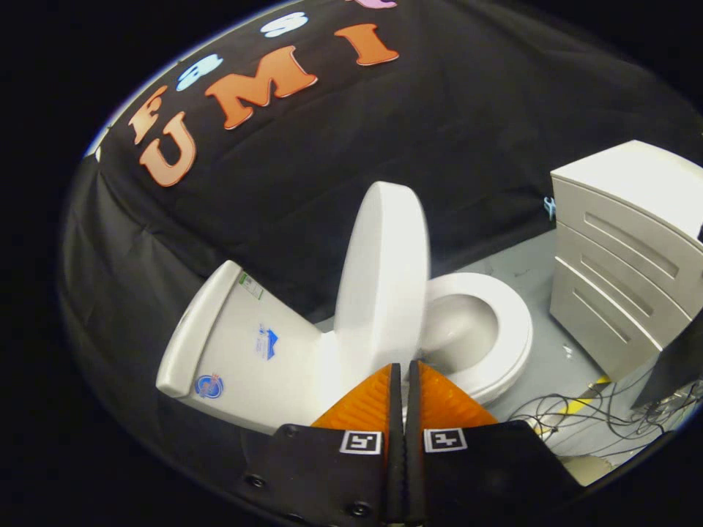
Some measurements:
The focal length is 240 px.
<question>If you measured straight from the floor seen at (x=559, y=359) to the seat seen at (x=509, y=329) with a ruler, what would you get?</question>
<answer>18.3 inches</answer>
<question>How far does the camera sit from the toilet seen at (x=252, y=350)?</question>
<answer>16.6 inches</answer>
<question>What's the depth to the tank seen at (x=222, y=344)?</question>
<answer>14.8 inches</answer>
<question>How far away from the viewer does the floor seen at (x=559, y=359) sit?</question>
<answer>20.1 inches</answer>
